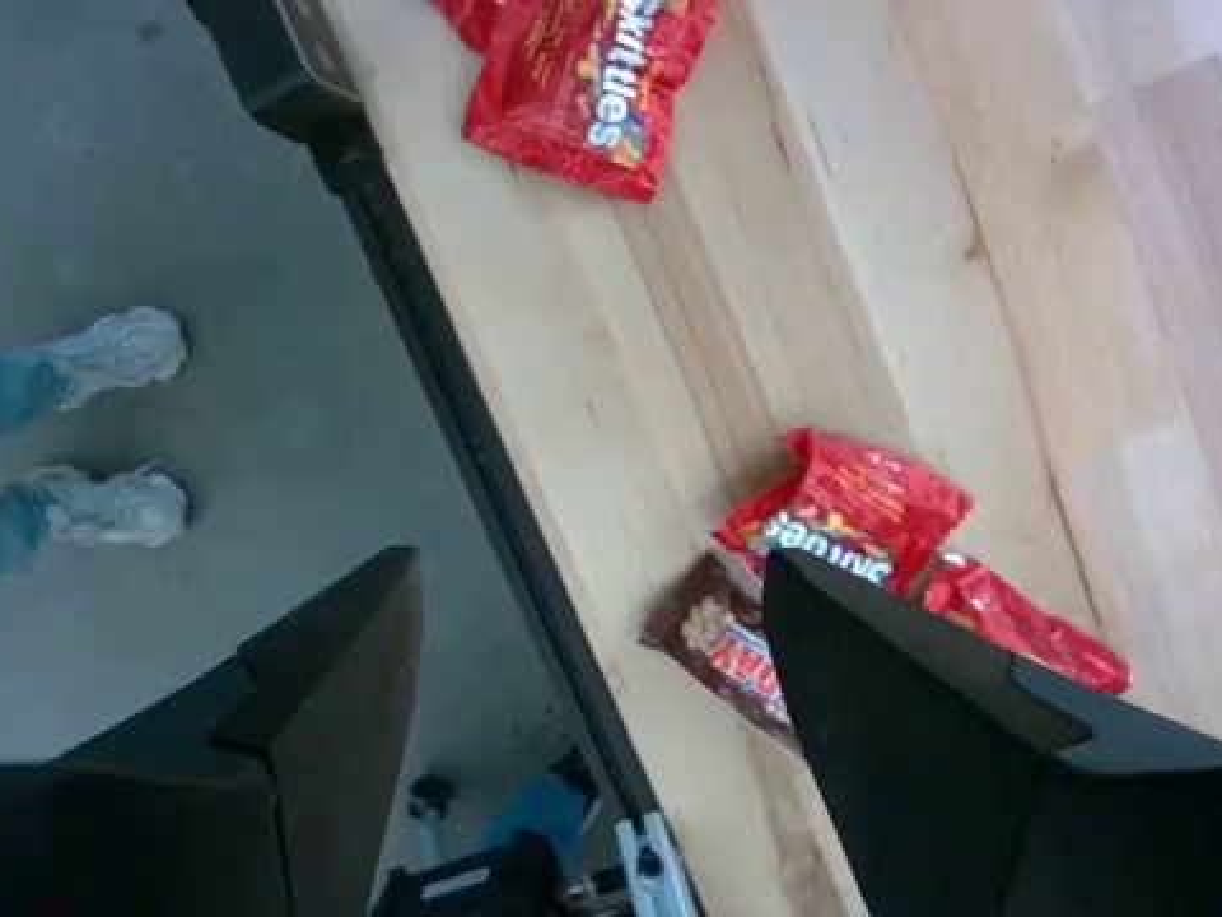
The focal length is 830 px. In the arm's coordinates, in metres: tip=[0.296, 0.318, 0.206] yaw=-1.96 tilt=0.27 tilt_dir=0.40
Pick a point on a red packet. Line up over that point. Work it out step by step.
Red packet: pixel (968, 597)
Where the gripper would land: (673, 409)
Offset right in the image ≈ 0.109 m
Offset up in the image ≈ -0.066 m
Image right, in the arm's axes = (cos(yaw), sin(yaw)) = (cos(-1.96), sin(-1.96)) = (-0.379, -0.925)
Image up, in the arm's axes = (-sin(yaw), cos(yaw)) = (0.925, -0.379)
Move = offset right × image right + offset up × image up = 0.109 × (-0.379, -0.925) + (-0.066) × (0.925, -0.379) = (-0.102, -0.076) m
Target = tip + move = (0.296, 0.318) + (-0.102, -0.076) = (0.194, 0.242) m
Distance to move = √((-0.102)² + (-0.076)²) = 0.127 m
Lined up before moving (within 0.02 m)? 0.127 ≥ 0.02, so no
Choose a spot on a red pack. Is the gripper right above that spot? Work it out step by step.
Red pack: pixel (589, 59)
Where the gripper would land: (673, 409)
Offset right in the image ≈ -0.030 m
Offset up in the image ≈ 0.121 m
Image right, in the arm's axes = (cos(yaw), sin(yaw)) = (cos(-1.96), sin(-1.96)) = (-0.379, -0.925)
Image up, in the arm's axes = (-sin(yaw), cos(yaw)) = (0.925, -0.379)
Move = offset right × image right + offset up × image up = -0.030 × (-0.379, -0.925) + 0.121 × (0.925, -0.379) = (0.123, -0.018) m
Target = tip + move = (0.296, 0.318) + (0.123, -0.018) = (0.419, 0.300) m
Distance to move = √(0.123² + (-0.018)²) = 0.124 m
Lined up (within 0.02 m)? 0.124 ≥ 0.02, so no
